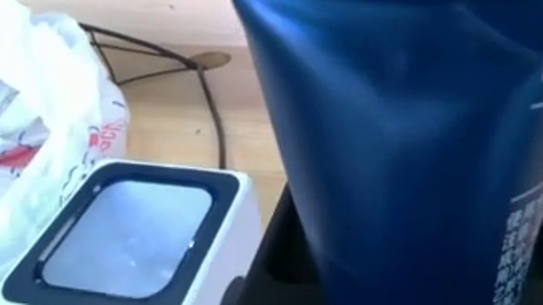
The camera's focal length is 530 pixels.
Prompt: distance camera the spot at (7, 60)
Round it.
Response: Roughly 46 cm

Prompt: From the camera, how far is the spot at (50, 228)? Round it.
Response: Roughly 29 cm

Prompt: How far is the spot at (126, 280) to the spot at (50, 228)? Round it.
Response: Roughly 6 cm

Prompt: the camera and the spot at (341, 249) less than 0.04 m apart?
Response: No

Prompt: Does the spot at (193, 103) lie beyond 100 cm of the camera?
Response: No

